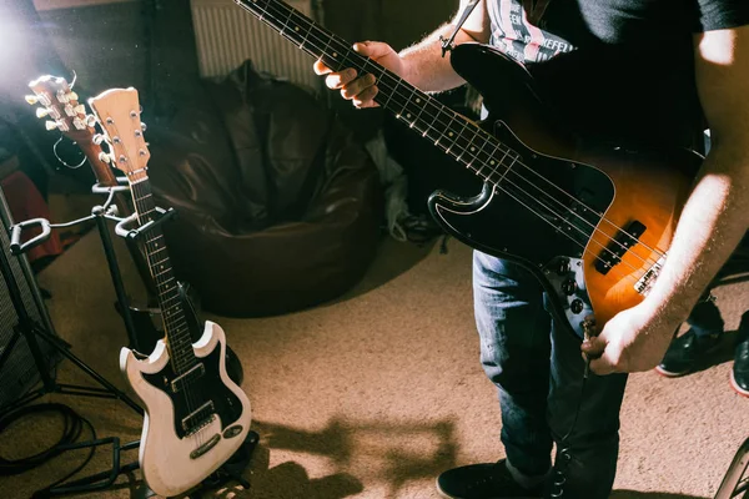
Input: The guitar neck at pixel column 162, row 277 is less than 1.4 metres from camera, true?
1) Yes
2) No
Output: 2)
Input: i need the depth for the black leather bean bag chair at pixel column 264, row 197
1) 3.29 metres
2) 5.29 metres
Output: 1)
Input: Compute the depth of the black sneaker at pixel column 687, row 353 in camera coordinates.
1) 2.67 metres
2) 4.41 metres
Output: 1)
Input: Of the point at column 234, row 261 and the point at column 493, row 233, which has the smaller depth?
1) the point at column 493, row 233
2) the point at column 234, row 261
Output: 1)
